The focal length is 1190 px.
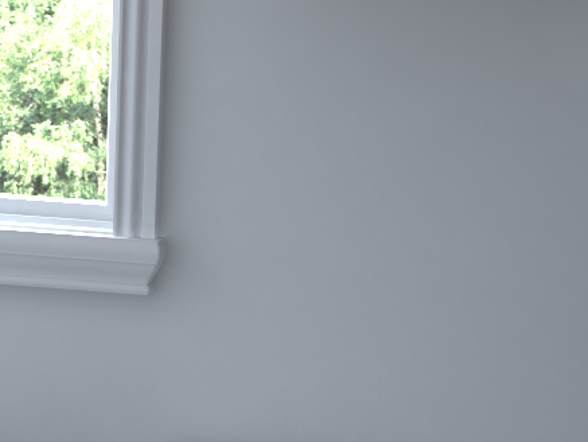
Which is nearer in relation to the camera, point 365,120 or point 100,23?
point 365,120

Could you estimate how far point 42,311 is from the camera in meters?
2.10

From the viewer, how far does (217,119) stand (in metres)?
2.02

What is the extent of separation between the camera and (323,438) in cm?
206

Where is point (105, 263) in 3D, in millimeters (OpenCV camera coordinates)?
(-315, 72, 2029)

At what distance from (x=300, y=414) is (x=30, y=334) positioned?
0.49m

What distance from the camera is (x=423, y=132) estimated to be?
1982mm

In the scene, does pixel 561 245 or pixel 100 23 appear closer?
pixel 561 245

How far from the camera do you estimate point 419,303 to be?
2.01 metres

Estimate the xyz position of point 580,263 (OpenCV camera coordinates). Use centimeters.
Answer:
(48, 7, 197)

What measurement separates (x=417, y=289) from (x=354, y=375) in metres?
0.19

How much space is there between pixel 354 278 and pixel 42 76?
1257cm

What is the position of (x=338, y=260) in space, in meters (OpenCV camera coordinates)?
(0.08, 0.07, 2.02)

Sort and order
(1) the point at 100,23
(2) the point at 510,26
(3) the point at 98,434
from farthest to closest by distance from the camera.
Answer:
(1) the point at 100,23 → (3) the point at 98,434 → (2) the point at 510,26

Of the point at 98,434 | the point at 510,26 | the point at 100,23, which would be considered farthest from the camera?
the point at 100,23

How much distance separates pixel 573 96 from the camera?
1946mm

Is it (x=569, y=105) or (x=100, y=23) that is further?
(x=100, y=23)

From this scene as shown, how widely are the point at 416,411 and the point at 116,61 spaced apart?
79 centimetres

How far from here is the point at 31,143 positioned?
1405 centimetres

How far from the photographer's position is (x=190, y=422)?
2.09 meters

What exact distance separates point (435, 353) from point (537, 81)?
0.49 m

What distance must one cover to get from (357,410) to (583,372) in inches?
15.5

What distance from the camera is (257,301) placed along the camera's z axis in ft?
6.72
